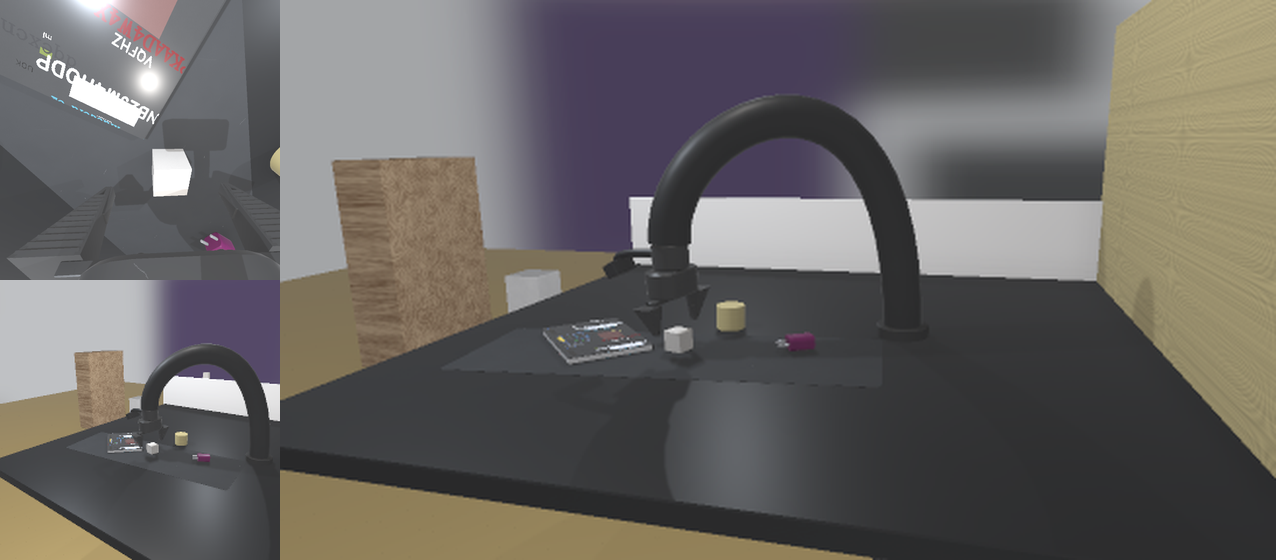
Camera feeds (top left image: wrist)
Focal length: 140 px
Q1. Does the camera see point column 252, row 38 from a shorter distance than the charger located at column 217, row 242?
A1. yep

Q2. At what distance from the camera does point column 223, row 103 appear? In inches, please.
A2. Around 5 in.

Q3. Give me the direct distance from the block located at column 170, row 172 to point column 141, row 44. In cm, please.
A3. Around 10 cm, point to point.

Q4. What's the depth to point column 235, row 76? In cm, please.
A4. It's about 10 cm away.

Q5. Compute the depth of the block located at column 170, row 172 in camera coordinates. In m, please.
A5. The camera is 0.11 m from the block located at column 170, row 172.

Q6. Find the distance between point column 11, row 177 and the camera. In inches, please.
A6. Its depth is about 7 in.

